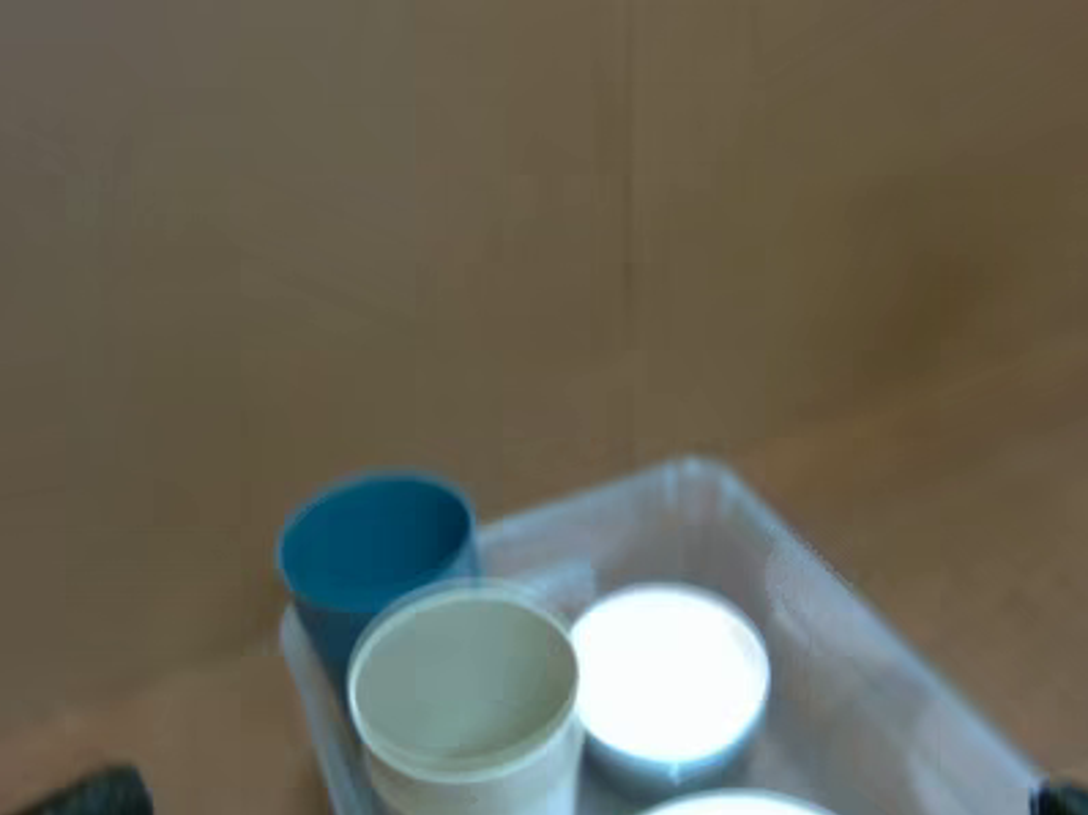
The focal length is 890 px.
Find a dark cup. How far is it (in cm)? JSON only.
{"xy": [375, 542], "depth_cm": 46.0}
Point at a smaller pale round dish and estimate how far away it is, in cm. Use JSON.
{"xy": [673, 652], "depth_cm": 51.5}
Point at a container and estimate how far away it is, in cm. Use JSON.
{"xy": [873, 747], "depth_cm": 48.0}
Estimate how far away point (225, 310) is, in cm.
51.2
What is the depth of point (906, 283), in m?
0.79
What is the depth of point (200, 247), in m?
0.49
